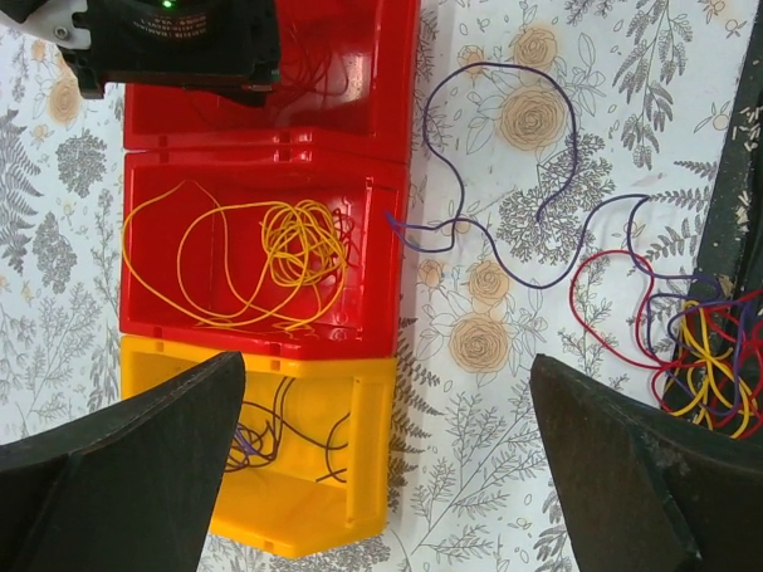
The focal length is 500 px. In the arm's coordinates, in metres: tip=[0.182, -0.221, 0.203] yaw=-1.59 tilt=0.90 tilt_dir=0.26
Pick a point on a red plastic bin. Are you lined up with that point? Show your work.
Red plastic bin: pixel (372, 336)
Where the gripper would land, going straight down: (483, 327)
Offset right in the picture ≈ -0.062 m
Offset up in the picture ≈ -0.004 m
Picture right, in the arm's axes = (cos(yaw), sin(yaw)) = (cos(-1.59), sin(-1.59)) = (-0.019, -1.000)
Picture up, in the arm's axes = (-sin(yaw), cos(yaw)) = (1.000, -0.019)
Move = offset right * picture right + offset up * picture up = -0.062 * (-0.019, -1.000) + (-0.004) * (1.000, -0.019) = (-0.003, 0.062) m
Goal = tip + move = (0.182, -0.221) + (-0.003, 0.062) = (0.179, -0.159) m
Length of the move = sqrt((-0.003)^2 + 0.062^2) = 0.062 m
Lined up (within 0.02 m)? 0.062 >= 0.02, so no
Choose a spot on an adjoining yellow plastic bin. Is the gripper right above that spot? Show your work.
Adjoining yellow plastic bin: pixel (272, 508)
Where the gripper would land, going straight down: (483, 327)
Offset right in the picture ≈ -0.132 m
Offset up in the picture ≈ -0.123 m
Picture right, in the arm's axes = (cos(yaw), sin(yaw)) = (cos(-1.59), sin(-1.59)) = (-0.019, -1.000)
Picture up, in the arm's axes = (-sin(yaw), cos(yaw)) = (1.000, -0.019)
Move = offset right * picture right + offset up * picture up = -0.132 * (-0.019, -1.000) + (-0.123) * (1.000, -0.019) = (-0.120, 0.134) m
Goal = tip + move = (0.182, -0.221) + (-0.120, 0.134) = (0.062, -0.087) m
Length of the move = sqrt((-0.120)^2 + 0.134^2) = 0.180 m
Lined up (within 0.02 m)? 0.180 >= 0.02, so no
